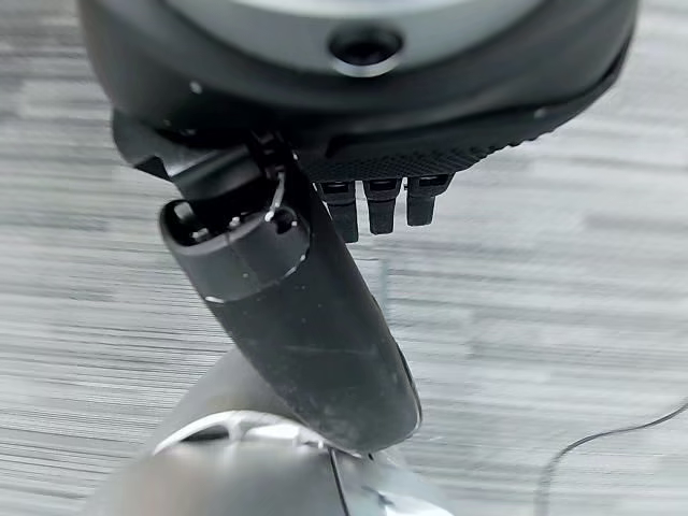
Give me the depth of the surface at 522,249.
About 552 mm
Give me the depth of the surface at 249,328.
About 74 mm
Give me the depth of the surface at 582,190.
About 549 mm
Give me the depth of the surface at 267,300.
About 71 mm
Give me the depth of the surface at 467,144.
About 62 mm
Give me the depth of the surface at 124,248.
About 622 mm
